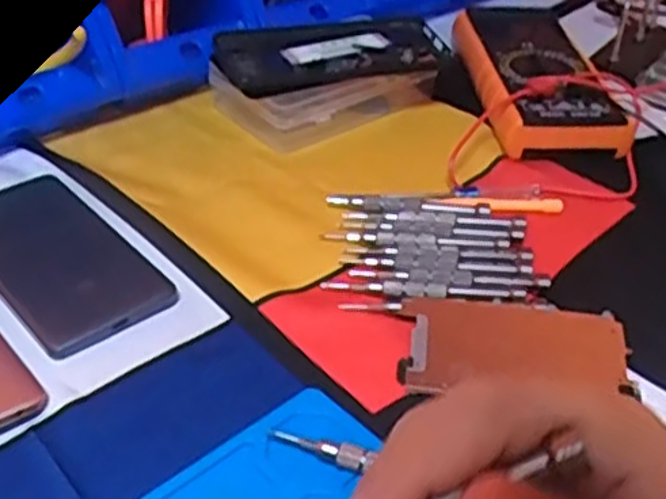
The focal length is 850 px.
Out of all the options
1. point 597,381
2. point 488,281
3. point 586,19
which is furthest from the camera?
point 586,19

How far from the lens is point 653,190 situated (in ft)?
1.735

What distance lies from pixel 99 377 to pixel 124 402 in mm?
18

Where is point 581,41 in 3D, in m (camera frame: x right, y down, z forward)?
(0.222, -0.186, 0.757)

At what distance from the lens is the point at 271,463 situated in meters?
0.353

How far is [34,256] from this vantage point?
448 mm

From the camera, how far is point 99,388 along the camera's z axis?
0.386 meters

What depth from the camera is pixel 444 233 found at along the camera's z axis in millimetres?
478

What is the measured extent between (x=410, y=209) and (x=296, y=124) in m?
0.126

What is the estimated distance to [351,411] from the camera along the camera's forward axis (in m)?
0.379

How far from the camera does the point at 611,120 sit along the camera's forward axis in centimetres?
54.4

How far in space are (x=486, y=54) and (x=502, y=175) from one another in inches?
4.71

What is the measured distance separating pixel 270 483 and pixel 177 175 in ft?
0.758

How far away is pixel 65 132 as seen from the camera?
562mm

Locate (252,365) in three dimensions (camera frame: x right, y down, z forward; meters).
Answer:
(-0.038, 0.055, 0.402)

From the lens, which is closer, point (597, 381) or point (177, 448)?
point (177, 448)

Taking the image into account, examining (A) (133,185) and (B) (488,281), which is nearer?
(B) (488,281)

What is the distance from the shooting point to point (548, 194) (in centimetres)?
52.2

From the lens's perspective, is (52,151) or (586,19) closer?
(52,151)

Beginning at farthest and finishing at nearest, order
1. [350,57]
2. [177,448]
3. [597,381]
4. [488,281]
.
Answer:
[350,57] → [488,281] → [597,381] → [177,448]

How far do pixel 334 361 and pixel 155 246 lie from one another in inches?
4.86

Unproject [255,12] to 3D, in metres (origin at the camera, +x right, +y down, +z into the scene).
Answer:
(-0.054, -0.166, 0.600)

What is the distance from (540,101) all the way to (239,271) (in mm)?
243
